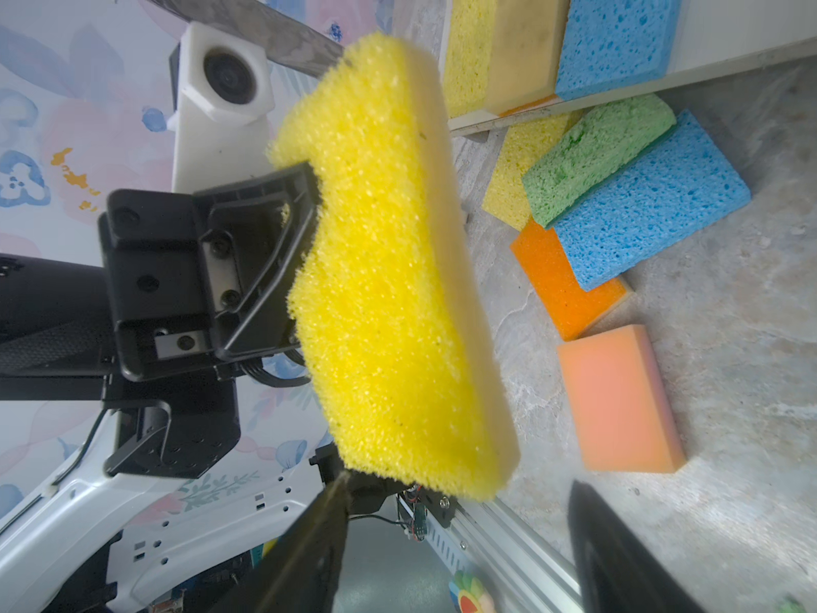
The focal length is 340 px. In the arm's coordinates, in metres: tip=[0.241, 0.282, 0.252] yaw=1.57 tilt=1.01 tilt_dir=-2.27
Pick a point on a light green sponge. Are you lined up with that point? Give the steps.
Light green sponge: pixel (597, 154)
Where the gripper would land if lowered vertically: (453, 503)
Gap right in the image: about -0.048 m (measured in the arm's xy plane; from this camera angle, the point appears right of the landing spot)
Gap up in the image: about 0.181 m
Image right, in the arm's axes = (cos(yaw), sin(yaw)) = (cos(1.57), sin(1.57)) = (0.001, 1.000)
Image up, in the arm's axes = (-sin(yaw), cos(yaw)) = (-1.000, 0.001)
Move = gap right * image right + gap up * image up = -0.048 * (0.001, 1.000) + 0.181 * (-1.000, 0.001) = (-0.181, -0.048) m
New position = tip + move = (0.241, 0.282) + (-0.181, -0.048) = (0.060, 0.234) m
Length of the move = sqrt((-0.181)^2 + (-0.048)^2) = 0.187 m
Lined up (within 0.02 m)? 0.187 >= 0.02, so no
